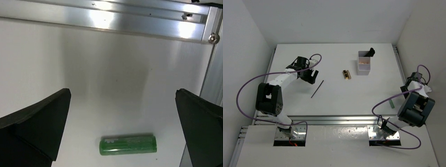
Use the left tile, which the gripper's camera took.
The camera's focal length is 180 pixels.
- I'm about to grab the green tube at (127, 145). How wide is it? Tell me briefly.
- That'd be about 0.020 meters.
- Tell me the actual length of the green tube at (127, 145). Tell me briefly.
- That's around 0.069 meters.
- How far is the green tube at (127, 145) from where the picture was taken? Tell me briefly.
- That's 0.215 meters.
